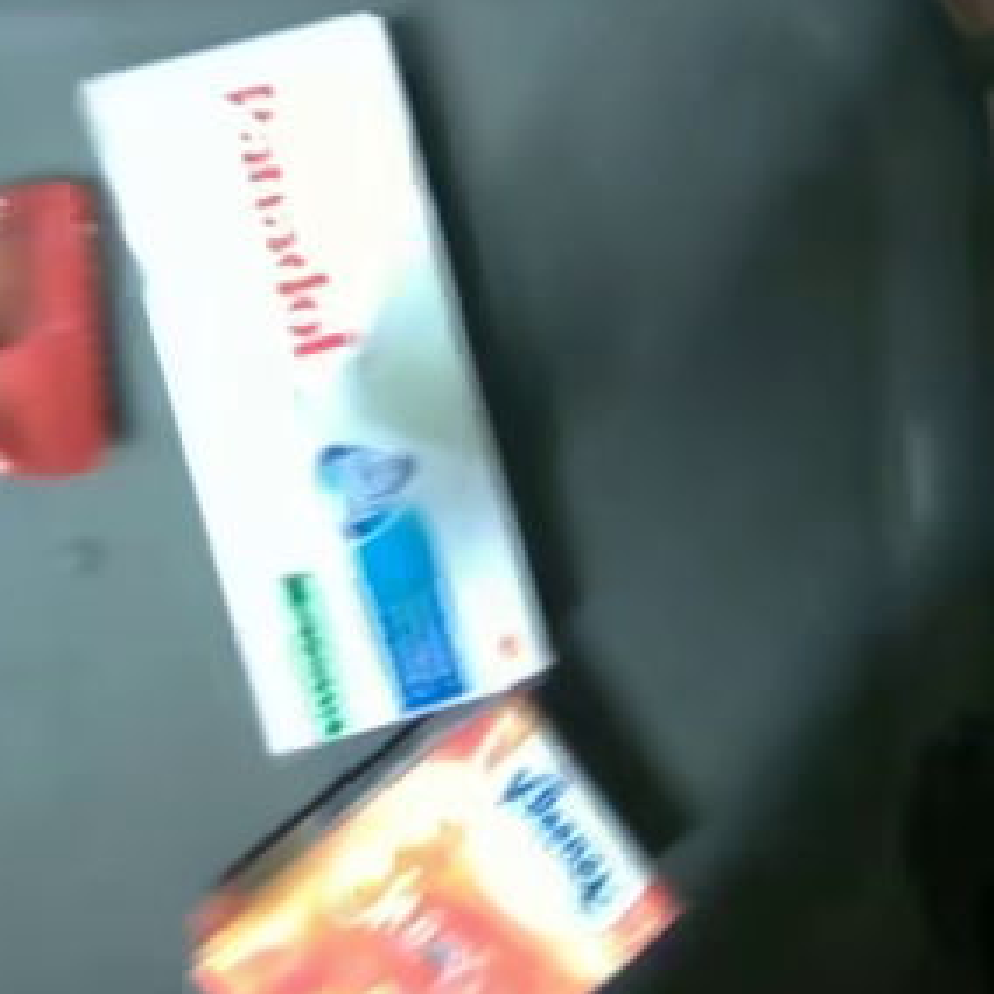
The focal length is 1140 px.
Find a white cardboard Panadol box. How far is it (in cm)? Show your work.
Position in the image: (253, 134)
Edge pixels: (229, 47), (411, 712)
Span in the image = sqrt((411 - 229)^2 + (712 - 47)^2) = 689 px
Real span: about 12.0 cm
Depth = focal length * real span / span in the image = 1140 * 12.0 / 689 = 19.9 cm
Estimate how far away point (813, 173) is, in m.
0.232
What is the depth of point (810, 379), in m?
0.233
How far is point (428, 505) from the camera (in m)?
0.200
